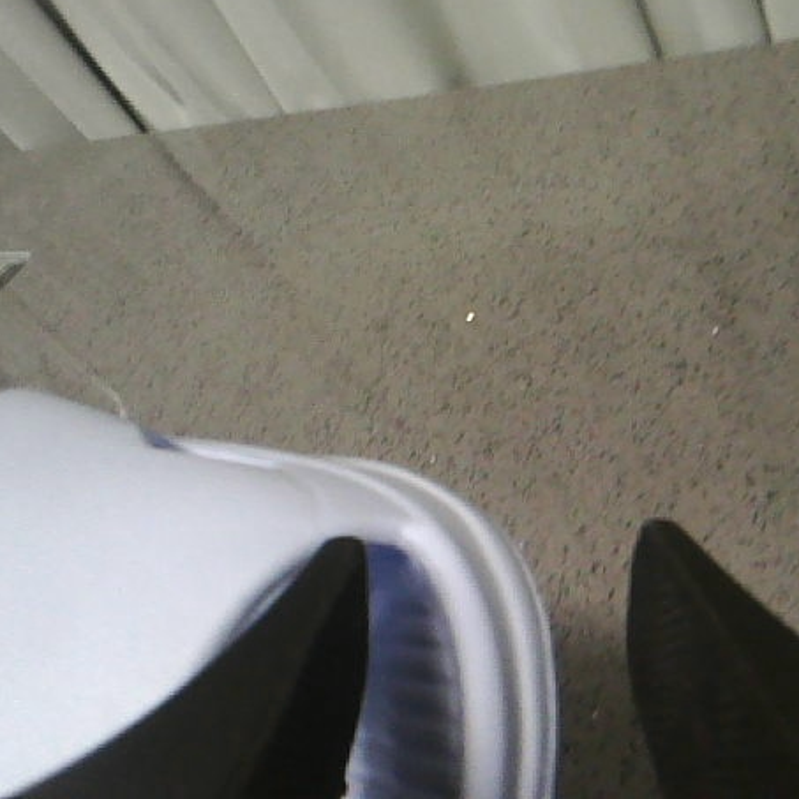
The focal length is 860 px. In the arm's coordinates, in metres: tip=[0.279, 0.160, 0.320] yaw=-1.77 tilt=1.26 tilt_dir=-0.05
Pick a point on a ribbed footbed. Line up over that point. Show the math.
Ribbed footbed: at (408, 694)
Where the gripper would land: (563, 662)
Gap right in the picture ≈ -0.023 m
Gap up in the picture ≈ -0.003 m
Picture right, in the arm's axes = (cos(yaw), sin(yaw)) = (cos(-1.77), sin(-1.77)) = (-0.198, -0.980)
Picture up, in the arm's axes = (-sin(yaw), cos(yaw)) = (0.980, -0.198)
Move = gap right * picture right + gap up * picture up = -0.023 * (-0.198, -0.980) + (-0.003) * (0.980, -0.198) = (0.002, 0.023) m
Goal = tip + move = (0.279, 0.160) + (0.002, 0.023) = (0.281, 0.183) m
Distance to move = sqrt(0.002^2 + 0.023^2) = 0.023 m
Lined up before the move (within 0.02 m)? 0.023 >= 0.02, so no
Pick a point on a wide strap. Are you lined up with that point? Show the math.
Wide strap: at (87, 568)
Where the gripper would land: (563, 662)
Gap right in the picture ≈ -0.073 m
Gap up in the picture ≈ 0.022 m
Picture right, in the arm's axes = (cos(yaw), sin(yaw)) = (cos(-1.77), sin(-1.77)) = (-0.198, -0.980)
Picture up, in the arm's axes = (-sin(yaw), cos(yaw)) = (0.980, -0.198)
Move = gap right * picture right + gap up * picture up = -0.073 * (-0.198, -0.980) + 0.022 * (0.980, -0.198) = (0.036, 0.067) m
Goal = tip + move = (0.279, 0.160) + (0.036, 0.067) = (0.315, 0.227) m
Distance to move = sqrt(0.036^2 + 0.067^2) = 0.076 m
Lined up (within 0.02 m)? 0.076 >= 0.02, so no
